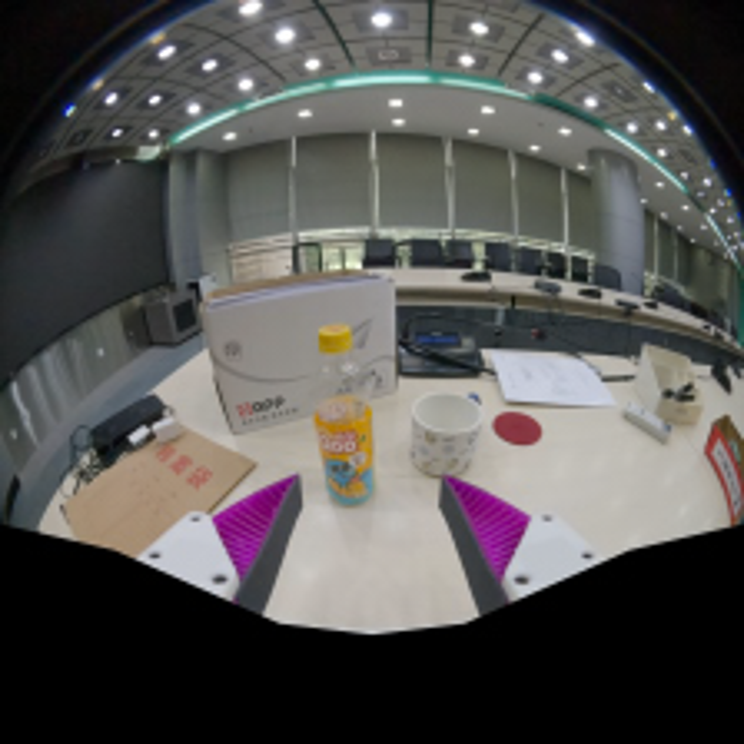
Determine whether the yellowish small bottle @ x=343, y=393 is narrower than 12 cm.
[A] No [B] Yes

B

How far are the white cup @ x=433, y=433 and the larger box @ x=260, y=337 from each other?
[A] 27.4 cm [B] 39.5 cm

A

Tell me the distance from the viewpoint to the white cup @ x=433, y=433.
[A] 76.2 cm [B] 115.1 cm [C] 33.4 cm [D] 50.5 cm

C

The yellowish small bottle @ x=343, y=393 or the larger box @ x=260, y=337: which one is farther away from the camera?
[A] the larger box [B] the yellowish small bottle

A

